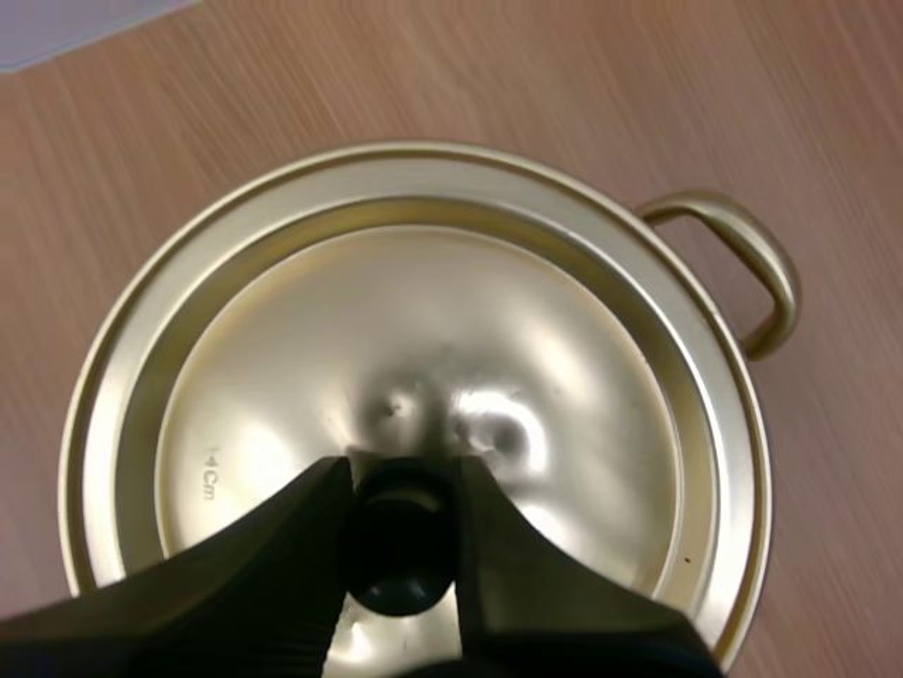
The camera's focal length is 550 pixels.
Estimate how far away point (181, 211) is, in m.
0.213
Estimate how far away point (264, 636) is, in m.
0.080
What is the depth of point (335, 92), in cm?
21.8
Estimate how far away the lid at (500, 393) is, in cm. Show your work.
Real size: about 16.3 cm
Endpoints: (94, 348), (760, 423)
Apparent size = sqrt((760 - 94)^2 + (423 - 348)^2) = 670 px
Distance = focal length * real size / apparent size = 550 * 16.3 / 670 = 13.4 cm
